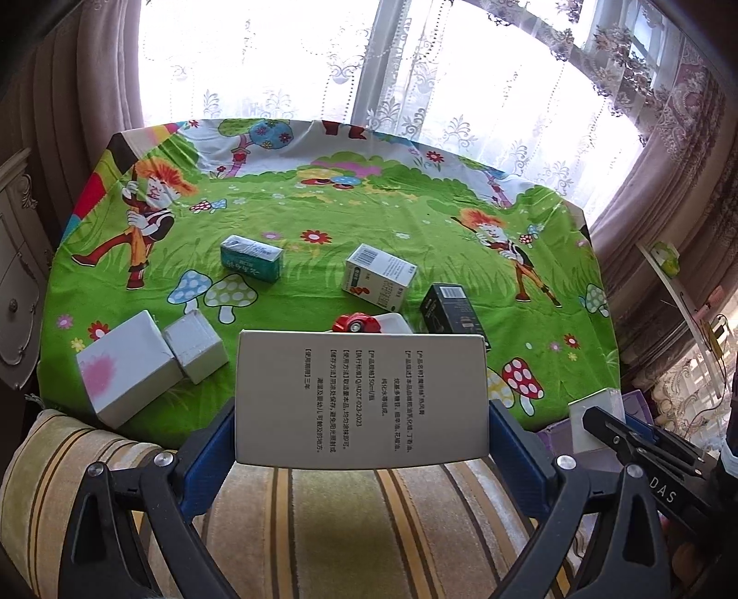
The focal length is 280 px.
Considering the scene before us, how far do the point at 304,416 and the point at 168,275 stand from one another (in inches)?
11.27

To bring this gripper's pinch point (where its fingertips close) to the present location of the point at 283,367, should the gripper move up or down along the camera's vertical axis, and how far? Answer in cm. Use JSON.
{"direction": "up", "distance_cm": 1.8}

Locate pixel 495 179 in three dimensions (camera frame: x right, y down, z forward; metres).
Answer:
(0.336, -0.359, 0.611)

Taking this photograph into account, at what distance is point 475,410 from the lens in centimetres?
9.6

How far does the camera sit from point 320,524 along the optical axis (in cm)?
11.8

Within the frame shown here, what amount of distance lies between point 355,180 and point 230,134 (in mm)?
303

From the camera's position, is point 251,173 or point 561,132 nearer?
point 251,173

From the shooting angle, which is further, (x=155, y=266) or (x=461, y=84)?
(x=461, y=84)

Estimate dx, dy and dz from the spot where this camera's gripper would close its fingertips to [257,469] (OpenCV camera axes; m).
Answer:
(-0.068, 0.061, 0.023)

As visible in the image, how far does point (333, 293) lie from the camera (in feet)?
0.993

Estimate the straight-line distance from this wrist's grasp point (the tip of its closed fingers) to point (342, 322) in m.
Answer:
0.112

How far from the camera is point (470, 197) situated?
0.556m

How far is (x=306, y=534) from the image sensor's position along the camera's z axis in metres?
0.111

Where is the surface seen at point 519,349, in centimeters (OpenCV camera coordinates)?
(19.0, 3.7, 31.0)

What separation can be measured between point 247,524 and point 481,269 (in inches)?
16.09

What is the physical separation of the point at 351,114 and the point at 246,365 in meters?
0.730

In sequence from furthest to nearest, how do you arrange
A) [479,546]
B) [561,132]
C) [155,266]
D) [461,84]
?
[561,132] > [461,84] > [155,266] > [479,546]

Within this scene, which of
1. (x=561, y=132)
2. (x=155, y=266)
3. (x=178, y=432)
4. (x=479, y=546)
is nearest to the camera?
(x=479, y=546)

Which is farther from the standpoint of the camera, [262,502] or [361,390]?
[262,502]

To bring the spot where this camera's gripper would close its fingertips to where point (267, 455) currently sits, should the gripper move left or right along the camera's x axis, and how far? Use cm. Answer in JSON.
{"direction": "left", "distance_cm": 3.2}

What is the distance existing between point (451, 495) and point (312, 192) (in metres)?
0.453

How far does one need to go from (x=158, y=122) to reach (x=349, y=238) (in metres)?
0.625

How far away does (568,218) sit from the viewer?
0.431 meters

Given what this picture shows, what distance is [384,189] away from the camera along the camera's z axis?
49.0 centimetres

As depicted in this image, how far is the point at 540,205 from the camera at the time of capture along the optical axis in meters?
0.500

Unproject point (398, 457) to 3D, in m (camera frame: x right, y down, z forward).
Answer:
(0.012, 0.047, 0.088)

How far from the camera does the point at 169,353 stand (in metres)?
0.186
